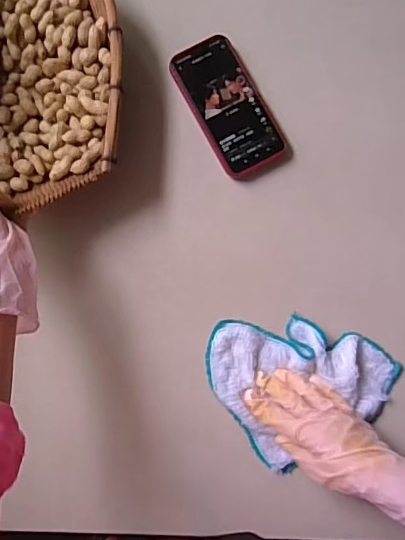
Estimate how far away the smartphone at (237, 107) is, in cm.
58.1
